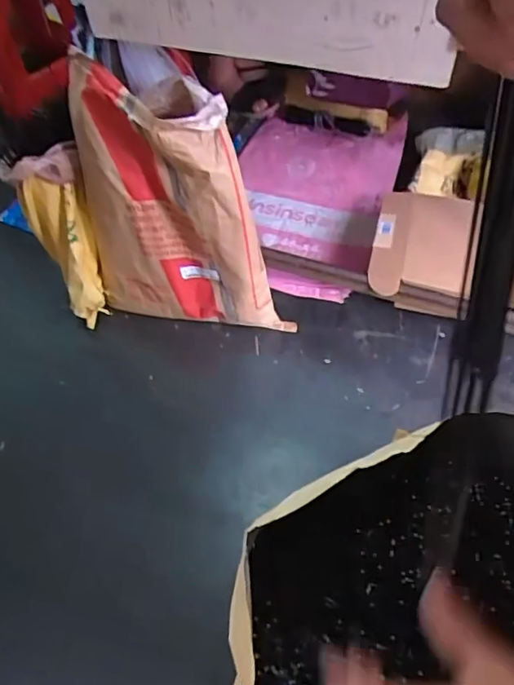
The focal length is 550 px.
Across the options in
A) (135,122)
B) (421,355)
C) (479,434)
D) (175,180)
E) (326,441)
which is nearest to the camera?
(479,434)

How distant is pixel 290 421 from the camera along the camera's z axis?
129.6 centimetres

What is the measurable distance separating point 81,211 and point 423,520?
3.674 ft

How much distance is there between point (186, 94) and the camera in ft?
3.490

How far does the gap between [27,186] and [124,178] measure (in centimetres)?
24.9

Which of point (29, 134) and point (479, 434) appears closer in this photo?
point (479, 434)

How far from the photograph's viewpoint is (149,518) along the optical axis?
118.0cm

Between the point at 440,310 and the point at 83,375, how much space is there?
35.67 inches

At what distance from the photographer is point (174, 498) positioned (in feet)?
3.946

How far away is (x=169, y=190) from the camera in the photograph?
117.9cm

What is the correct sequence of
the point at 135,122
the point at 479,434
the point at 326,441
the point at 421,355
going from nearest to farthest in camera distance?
1. the point at 479,434
2. the point at 135,122
3. the point at 326,441
4. the point at 421,355

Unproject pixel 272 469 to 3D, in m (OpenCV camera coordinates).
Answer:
(0.034, 0.288, 1.246)

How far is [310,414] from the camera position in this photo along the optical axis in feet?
4.281

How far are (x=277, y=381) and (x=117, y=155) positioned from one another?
63.9cm

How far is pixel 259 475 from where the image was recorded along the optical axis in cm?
123.9

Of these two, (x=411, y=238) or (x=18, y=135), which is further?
(x=411, y=238)

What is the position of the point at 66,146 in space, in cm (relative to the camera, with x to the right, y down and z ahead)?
(-43.9, -45.2, 126.4)

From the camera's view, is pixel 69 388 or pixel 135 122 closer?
pixel 135 122

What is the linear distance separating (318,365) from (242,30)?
773 millimetres

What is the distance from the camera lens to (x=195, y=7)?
3.098 feet

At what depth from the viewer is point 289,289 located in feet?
5.117

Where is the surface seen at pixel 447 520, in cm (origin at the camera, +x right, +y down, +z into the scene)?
(18.8, 17.6, 54.1)

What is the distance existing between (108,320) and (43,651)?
0.808m
